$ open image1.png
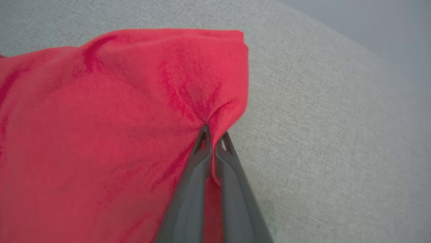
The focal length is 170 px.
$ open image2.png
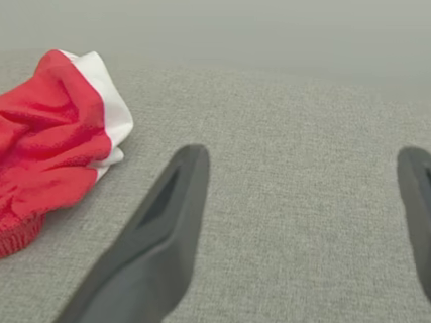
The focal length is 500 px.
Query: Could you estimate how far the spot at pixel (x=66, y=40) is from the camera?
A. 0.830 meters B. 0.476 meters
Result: A
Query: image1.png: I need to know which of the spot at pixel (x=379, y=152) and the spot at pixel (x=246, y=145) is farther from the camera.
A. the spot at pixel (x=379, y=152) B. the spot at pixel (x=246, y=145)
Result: A
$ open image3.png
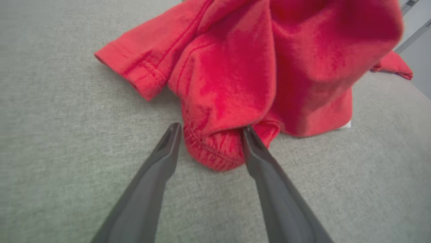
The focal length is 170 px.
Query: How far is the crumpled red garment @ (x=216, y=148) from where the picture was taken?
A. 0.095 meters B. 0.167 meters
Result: A
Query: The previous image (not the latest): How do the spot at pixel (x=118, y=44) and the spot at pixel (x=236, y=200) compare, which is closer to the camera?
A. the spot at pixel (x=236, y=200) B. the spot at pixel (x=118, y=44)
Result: A
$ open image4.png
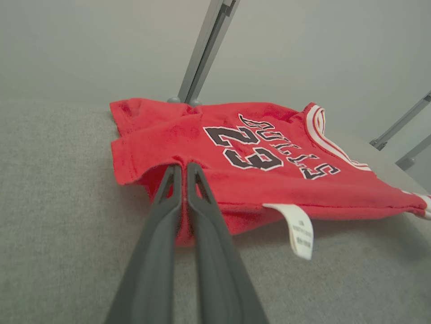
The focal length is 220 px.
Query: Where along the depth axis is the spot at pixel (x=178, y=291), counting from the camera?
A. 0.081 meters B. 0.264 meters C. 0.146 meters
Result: C
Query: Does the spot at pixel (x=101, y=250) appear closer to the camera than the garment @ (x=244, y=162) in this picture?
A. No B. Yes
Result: B
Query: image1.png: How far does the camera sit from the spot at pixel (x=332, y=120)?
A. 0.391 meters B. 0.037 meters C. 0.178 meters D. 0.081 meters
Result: C
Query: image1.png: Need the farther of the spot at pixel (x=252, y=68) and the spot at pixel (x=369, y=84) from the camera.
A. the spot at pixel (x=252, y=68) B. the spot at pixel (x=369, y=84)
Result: B
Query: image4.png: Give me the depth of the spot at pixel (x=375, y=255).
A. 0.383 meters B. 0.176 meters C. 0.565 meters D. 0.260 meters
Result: D
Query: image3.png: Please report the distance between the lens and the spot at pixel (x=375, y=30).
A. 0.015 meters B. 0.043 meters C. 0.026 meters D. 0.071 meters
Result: D
